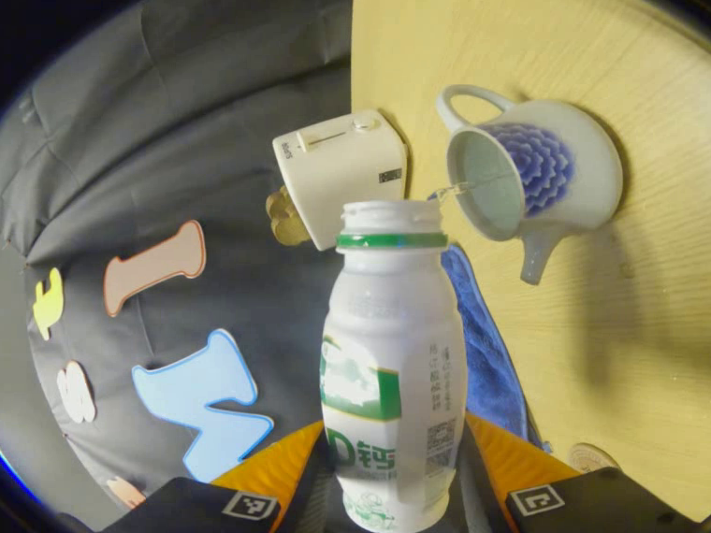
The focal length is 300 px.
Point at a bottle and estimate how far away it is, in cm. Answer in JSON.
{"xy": [391, 362], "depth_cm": 8.6}
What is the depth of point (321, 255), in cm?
53.9
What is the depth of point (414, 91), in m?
0.28
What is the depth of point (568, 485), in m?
0.06
